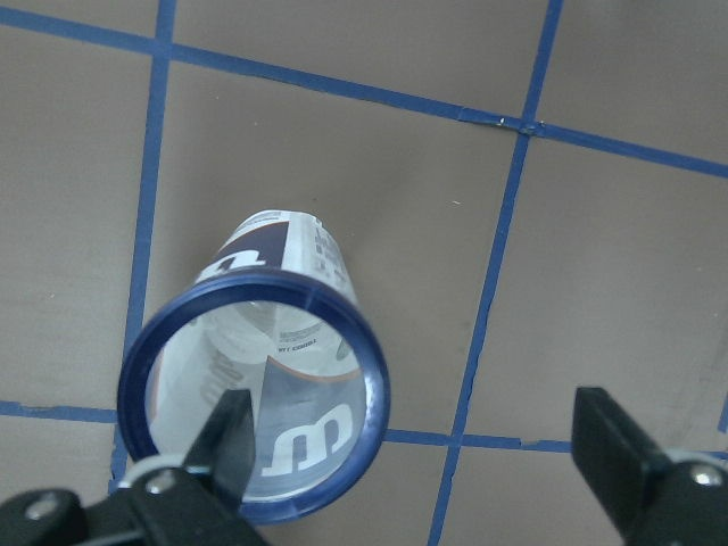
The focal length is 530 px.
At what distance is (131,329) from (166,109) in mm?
142

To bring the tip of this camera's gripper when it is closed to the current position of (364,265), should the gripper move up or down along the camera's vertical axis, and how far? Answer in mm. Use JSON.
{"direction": "up", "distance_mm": 42}

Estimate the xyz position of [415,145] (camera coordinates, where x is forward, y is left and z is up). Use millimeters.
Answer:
(360, -28, 85)

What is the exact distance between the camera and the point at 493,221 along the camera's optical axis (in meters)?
0.381

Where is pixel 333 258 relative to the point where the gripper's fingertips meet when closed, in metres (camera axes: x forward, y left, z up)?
(0.115, 0.032, 0.045)

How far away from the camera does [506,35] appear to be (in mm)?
357

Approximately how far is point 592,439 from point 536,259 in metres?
0.275

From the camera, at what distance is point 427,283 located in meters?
0.380

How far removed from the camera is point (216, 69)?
327mm

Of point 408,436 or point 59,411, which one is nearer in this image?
point 59,411

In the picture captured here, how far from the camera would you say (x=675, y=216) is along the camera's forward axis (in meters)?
0.409

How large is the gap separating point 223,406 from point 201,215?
231 millimetres

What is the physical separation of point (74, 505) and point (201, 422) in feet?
0.281

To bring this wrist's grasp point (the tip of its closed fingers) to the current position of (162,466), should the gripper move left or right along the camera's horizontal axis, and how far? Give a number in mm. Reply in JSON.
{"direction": "left", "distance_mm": 57}

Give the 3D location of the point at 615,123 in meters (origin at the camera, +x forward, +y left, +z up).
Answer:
(0.385, -0.176, 0.107)

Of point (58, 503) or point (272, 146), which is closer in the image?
point (58, 503)

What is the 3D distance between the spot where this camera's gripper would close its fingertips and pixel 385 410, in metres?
0.015

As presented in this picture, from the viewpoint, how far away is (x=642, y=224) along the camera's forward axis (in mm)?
405

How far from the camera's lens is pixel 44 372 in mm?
342

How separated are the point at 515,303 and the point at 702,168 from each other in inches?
7.01

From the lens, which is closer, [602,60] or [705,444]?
[602,60]

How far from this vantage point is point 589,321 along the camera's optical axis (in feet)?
1.350

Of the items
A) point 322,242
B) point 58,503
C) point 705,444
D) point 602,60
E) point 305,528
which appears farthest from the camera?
point 705,444

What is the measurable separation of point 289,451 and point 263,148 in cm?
21.8

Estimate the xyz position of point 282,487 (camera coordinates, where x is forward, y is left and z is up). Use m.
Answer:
(0.168, 0.029, -0.068)

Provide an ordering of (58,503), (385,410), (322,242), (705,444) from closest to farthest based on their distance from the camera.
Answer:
(58,503), (385,410), (322,242), (705,444)

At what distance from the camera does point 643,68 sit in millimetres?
381
